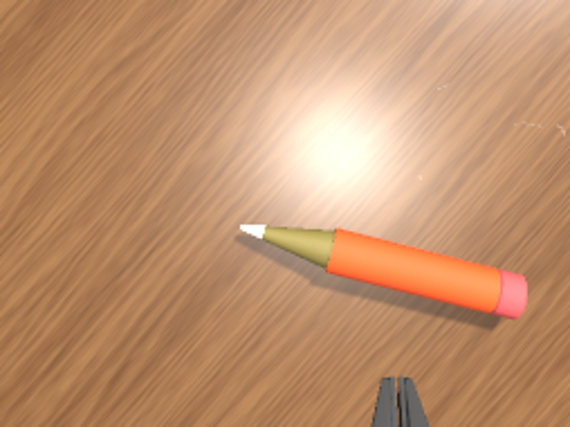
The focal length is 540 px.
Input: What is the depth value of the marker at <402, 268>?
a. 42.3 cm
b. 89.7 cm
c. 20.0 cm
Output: c
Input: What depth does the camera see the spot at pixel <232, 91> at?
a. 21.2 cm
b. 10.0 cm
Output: a
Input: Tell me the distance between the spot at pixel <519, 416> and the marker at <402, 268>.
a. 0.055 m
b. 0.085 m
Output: b
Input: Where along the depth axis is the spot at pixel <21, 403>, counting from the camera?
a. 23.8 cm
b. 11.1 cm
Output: a
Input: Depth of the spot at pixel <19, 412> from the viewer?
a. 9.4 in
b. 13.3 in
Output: a
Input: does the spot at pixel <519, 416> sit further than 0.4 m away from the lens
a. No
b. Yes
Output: a
